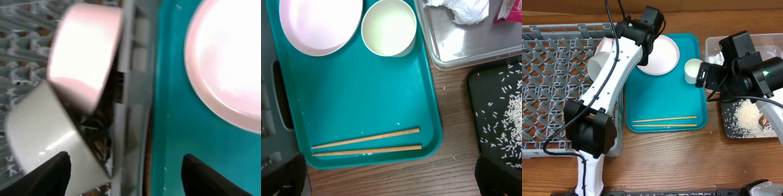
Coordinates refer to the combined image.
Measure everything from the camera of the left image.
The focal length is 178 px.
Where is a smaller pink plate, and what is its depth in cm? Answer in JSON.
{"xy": [85, 54], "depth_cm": 14.5}
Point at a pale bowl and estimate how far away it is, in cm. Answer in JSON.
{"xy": [45, 130], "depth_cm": 12.9}
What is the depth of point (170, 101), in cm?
24.4
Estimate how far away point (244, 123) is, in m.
0.200
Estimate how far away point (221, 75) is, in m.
0.214
